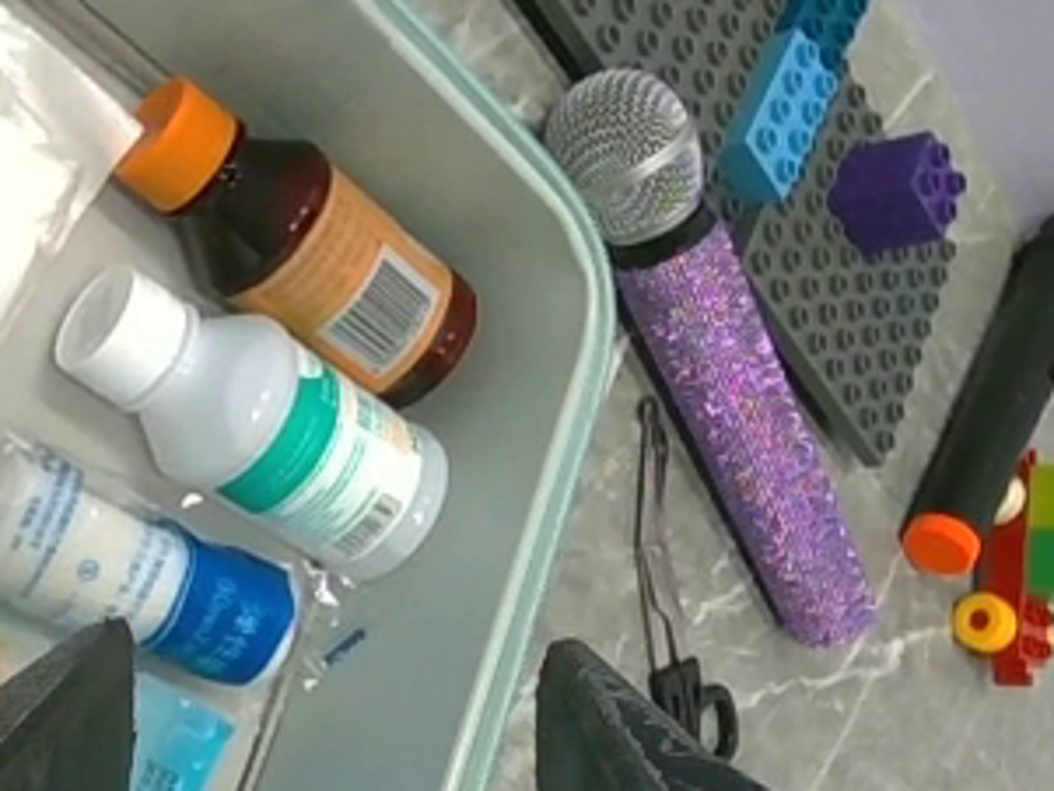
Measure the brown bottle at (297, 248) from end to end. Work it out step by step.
Actual size: about 10.2 cm
Edges: (143, 110), (440, 376)
Apparent size = sqrt((440 - 143)^2 + (376 - 110)^2) = 399 px
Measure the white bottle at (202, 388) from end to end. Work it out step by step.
Actual size: about 10.6 cm
Edges: (68, 312), (433, 520)
Apparent size = sqrt((433 - 68)^2 + (520 - 312)^2) = 420 px
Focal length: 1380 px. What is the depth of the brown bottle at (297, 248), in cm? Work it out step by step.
Distance = focal length * actual size / apparent size = 1380 * 10.2 / 399 = 35.3 cm
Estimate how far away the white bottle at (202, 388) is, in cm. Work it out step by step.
Distance = focal length * actual size / apparent size = 1380 * 10.6 / 420 = 34.8 cm
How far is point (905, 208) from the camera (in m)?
0.55
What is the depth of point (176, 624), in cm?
31.9
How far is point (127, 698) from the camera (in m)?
0.15
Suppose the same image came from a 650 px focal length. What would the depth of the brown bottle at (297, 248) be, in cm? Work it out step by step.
Distance = focal length * actual size / apparent size = 650 * 10.2 / 399 = 16.6 cm
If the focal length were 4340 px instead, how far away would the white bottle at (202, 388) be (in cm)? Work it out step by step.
Distance = focal length * actual size / apparent size = 4340 * 10.6 / 420 = 109.5 cm
